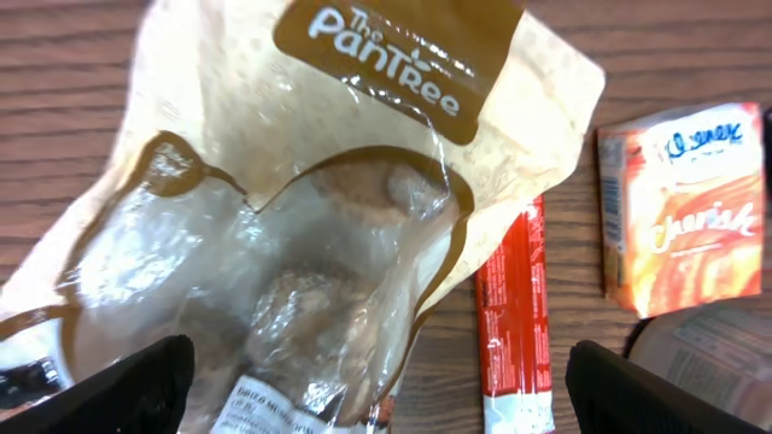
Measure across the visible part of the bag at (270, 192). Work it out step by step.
Real size ≈ 13.1 cm
Opposite edges: (126, 117), (451, 286)
Apparent size = √((451 - 126)² + (286 - 117)²) = 366 px
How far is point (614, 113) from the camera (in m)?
0.16
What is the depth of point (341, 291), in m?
0.14
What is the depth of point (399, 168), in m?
0.13
